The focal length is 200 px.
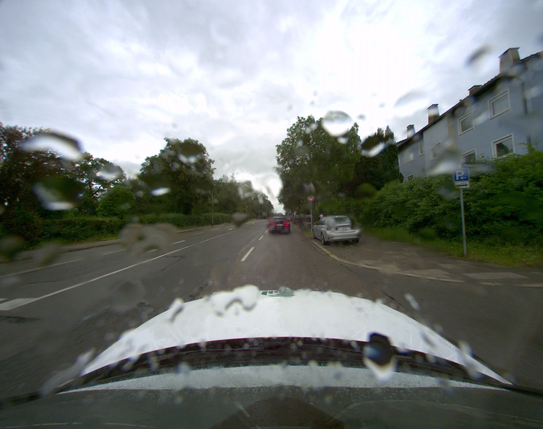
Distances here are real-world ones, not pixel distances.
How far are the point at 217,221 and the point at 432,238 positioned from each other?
38.6 m

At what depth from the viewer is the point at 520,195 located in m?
5.91

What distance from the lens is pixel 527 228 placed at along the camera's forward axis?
5.93m

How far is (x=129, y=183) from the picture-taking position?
155ft

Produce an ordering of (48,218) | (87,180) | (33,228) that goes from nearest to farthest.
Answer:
1. (33,228)
2. (48,218)
3. (87,180)

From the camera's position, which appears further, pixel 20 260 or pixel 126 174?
pixel 126 174

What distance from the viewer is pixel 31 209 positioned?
1122 centimetres

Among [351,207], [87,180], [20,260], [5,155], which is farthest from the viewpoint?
[87,180]

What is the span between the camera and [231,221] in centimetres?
5324

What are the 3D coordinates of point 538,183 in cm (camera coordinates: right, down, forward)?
(762, -85, 588)

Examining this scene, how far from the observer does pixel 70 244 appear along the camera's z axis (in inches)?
513

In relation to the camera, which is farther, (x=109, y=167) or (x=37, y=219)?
(x=109, y=167)

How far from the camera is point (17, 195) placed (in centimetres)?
1052

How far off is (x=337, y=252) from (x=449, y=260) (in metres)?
3.44

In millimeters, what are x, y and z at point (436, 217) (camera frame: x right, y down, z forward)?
(6500, 161, 8214)

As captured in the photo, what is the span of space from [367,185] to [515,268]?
51.7 feet

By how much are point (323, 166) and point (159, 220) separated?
19.2 metres

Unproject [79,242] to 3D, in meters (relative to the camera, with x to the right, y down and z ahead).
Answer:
(-13.21, 1.92, 13.70)

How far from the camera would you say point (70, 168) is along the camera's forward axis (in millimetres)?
12563

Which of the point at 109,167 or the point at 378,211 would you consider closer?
the point at 378,211

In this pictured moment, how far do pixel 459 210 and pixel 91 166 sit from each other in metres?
58.0

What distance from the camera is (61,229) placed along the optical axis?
13.4 meters

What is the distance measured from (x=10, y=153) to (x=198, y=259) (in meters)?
12.1
